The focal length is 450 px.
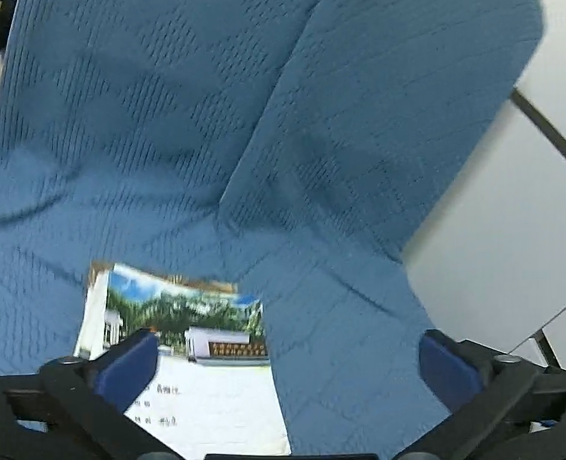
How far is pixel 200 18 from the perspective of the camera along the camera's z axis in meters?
0.472

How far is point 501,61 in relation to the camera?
0.562 m

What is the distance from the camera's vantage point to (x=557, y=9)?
2.031ft

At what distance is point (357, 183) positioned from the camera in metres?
0.656

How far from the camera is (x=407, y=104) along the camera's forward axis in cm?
58.6

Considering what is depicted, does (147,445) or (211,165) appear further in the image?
(211,165)

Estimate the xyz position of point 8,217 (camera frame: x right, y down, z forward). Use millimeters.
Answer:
(-335, -15, 471)

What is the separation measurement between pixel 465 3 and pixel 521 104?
244 millimetres

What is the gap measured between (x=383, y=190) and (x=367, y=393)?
1.000ft

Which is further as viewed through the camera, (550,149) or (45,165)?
(550,149)

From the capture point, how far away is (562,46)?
62.5 cm

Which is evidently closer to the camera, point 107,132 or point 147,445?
point 147,445

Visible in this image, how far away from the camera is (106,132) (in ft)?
1.791

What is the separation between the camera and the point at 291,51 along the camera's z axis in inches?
20.85

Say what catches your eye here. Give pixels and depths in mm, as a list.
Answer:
- thin booklet [197,321]: 458 mm
- blue knit cover [148,221]: 593 mm

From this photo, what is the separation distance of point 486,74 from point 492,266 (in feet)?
1.123

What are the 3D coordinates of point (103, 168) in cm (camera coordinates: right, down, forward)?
(-25.0, -8.6, 58.2)

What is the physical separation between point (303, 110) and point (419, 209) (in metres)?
0.275
